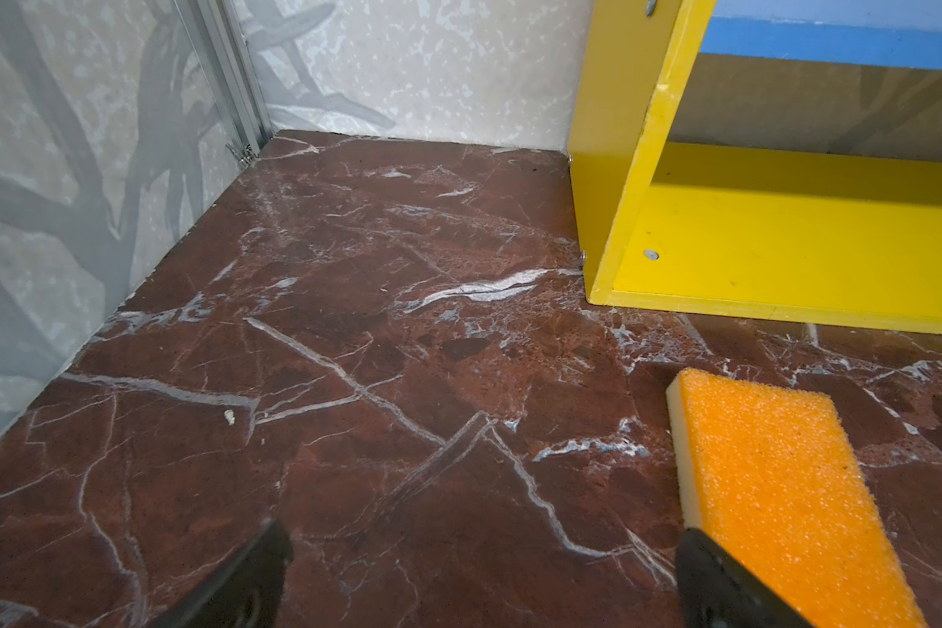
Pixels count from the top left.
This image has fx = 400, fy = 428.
**Question:** Which way is the orange sponge at column 774, row 495 from the fingertips, left or right, and how far?
**Answer:** Right: 11.8 cm.

**Question:** How far must the jaws travel forward to reach the level of the orange sponge at column 774, row 495?
**Answer:** 5.1 cm.

